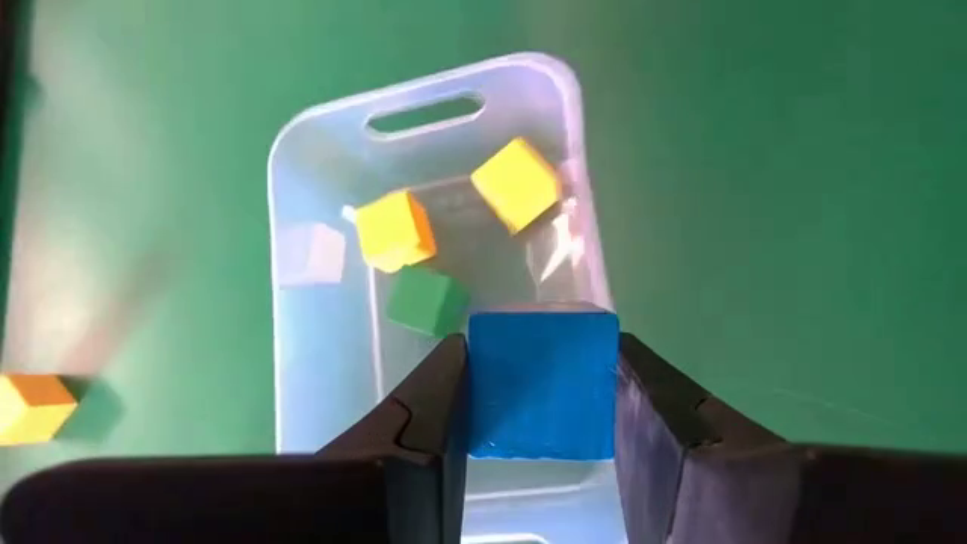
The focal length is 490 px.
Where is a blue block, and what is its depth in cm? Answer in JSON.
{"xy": [546, 349], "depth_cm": 9.6}
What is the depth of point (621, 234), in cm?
25.4
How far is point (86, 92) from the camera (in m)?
0.37
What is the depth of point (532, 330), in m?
0.10
